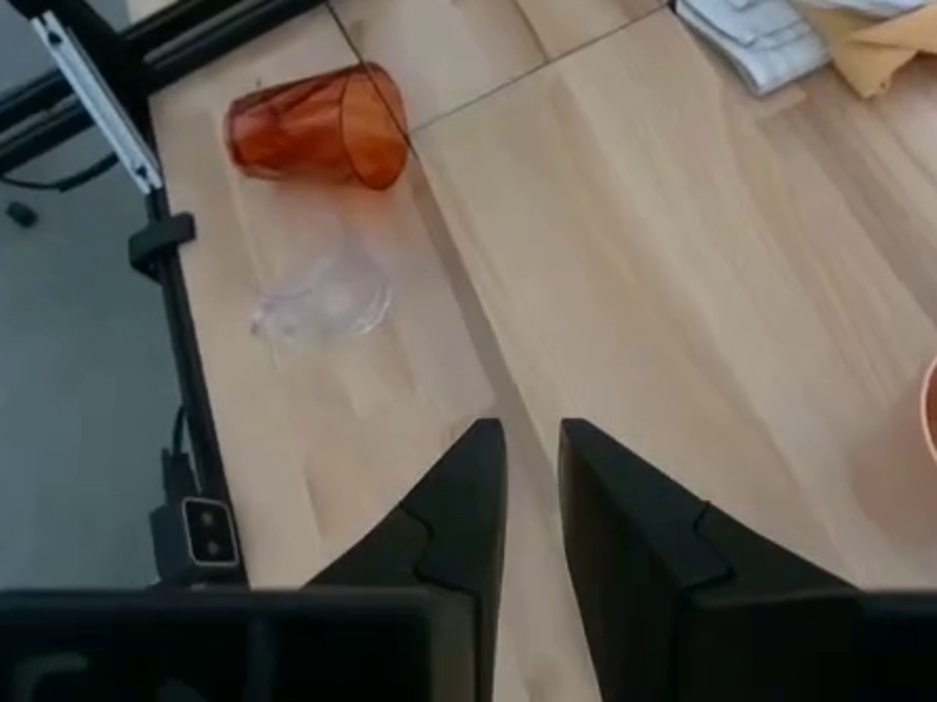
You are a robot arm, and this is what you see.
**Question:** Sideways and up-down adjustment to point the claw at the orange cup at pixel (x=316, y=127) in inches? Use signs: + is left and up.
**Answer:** [4.7, 0.8]

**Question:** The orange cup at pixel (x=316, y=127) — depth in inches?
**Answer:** 18.5

